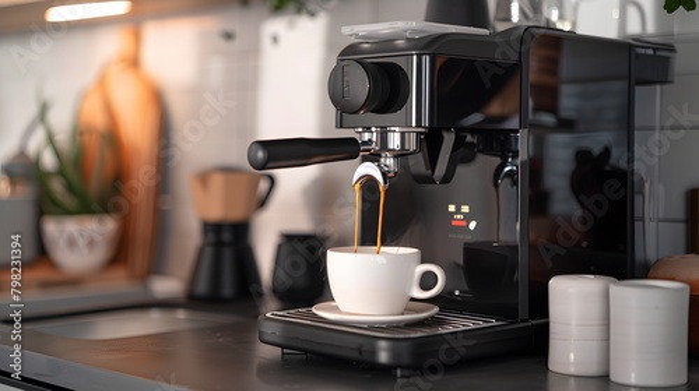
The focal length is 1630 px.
> So which is further, the black machine housing at pixel (492, 180) or the black moka pot at pixel (227, 233)?
the black moka pot
> Under 3 meters from the camera, the drip tray at pixel (401, 338)?
yes
> Guess how far the spot at pixel (434, 101) is from the lens. Round it.
1.4 meters
